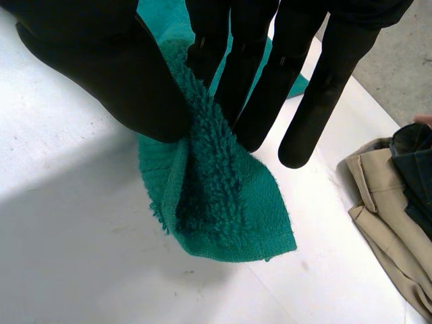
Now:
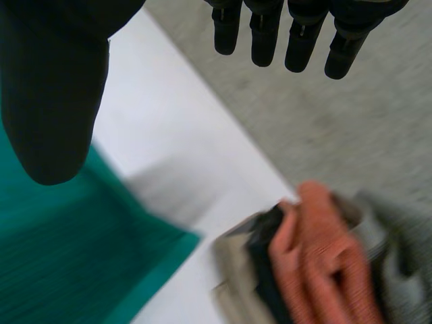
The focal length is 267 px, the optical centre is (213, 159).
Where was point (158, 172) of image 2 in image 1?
hidden
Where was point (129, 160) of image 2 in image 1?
hidden
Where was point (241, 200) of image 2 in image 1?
[355, 129]
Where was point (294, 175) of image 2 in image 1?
[407, 105]
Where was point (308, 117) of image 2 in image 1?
out of view
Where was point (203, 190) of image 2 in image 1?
hidden
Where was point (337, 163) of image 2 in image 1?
out of view
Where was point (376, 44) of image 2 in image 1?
out of view
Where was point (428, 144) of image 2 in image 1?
out of view
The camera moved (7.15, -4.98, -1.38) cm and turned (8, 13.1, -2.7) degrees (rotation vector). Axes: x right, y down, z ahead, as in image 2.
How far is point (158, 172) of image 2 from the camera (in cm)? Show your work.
Same point in image 1: hidden, so can't triangulate
Depth: about 34.8 cm
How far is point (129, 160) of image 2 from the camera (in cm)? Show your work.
Same point in image 1: hidden, so can't triangulate
Depth: about 32.2 cm
